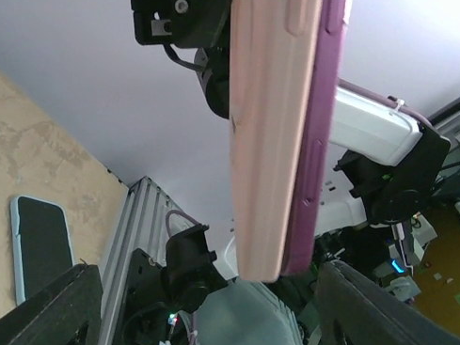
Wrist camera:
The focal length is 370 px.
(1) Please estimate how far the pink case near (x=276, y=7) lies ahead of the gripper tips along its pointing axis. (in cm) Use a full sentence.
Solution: Counting only the direction the gripper points, the pink case near (x=276, y=7) is ahead of the jaw tips by 1.3 cm.
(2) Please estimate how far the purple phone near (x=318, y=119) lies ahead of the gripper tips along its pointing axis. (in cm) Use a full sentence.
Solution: Counting only the direction the gripper points, the purple phone near (x=318, y=119) is ahead of the jaw tips by 1.4 cm.
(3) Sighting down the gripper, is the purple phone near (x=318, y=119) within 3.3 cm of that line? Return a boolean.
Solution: false
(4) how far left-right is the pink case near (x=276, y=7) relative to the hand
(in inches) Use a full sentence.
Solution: Lining my fingers up with the pink case near (x=276, y=7) takes a sideways move of 0.6 in to the right.
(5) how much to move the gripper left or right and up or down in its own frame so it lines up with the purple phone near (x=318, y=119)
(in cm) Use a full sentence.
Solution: The gripper should go 2.7 cm to the right and 4.0 cm up.
